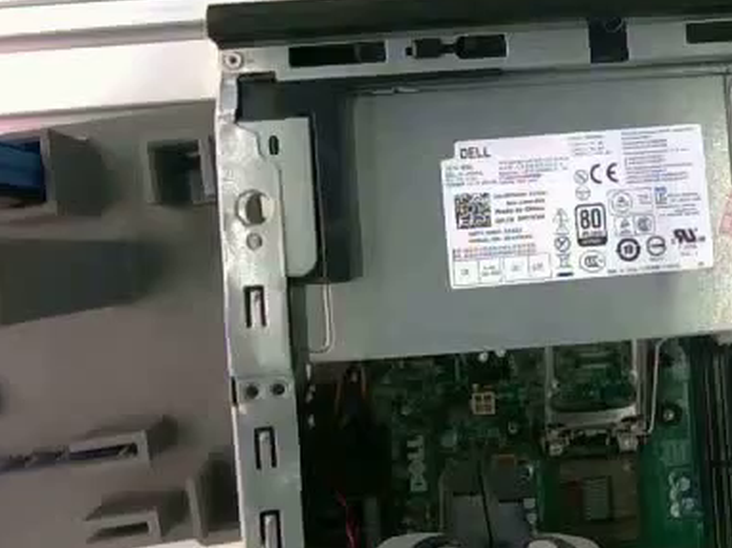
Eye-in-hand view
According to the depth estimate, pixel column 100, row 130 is 0.378 m from the camera.
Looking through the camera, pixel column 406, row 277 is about 0.219 m away.
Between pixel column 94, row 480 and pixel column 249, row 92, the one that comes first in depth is pixel column 249, row 92.
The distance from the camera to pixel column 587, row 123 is 0.213 m.
